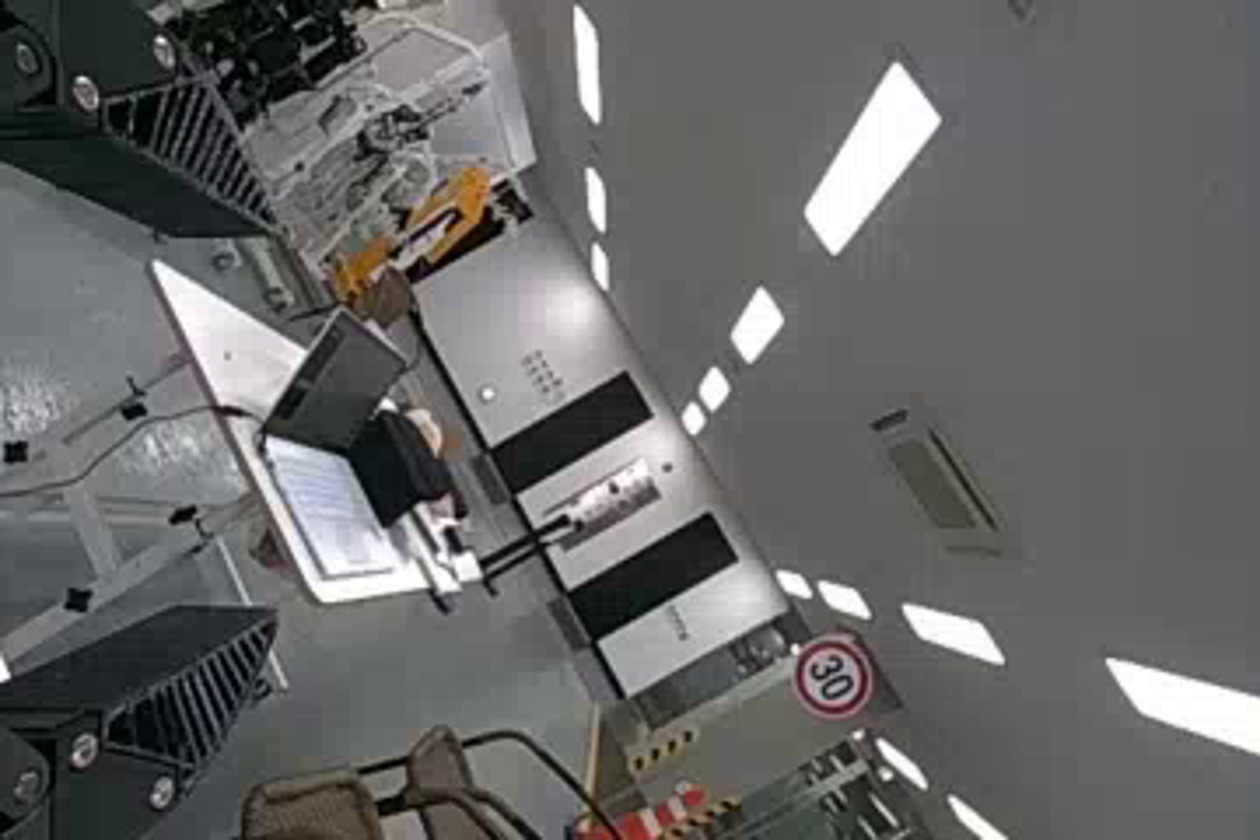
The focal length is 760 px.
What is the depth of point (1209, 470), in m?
2.31
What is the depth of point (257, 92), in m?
3.08
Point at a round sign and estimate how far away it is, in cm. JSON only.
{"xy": [834, 666], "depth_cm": 450.3}
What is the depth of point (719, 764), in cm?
746.7
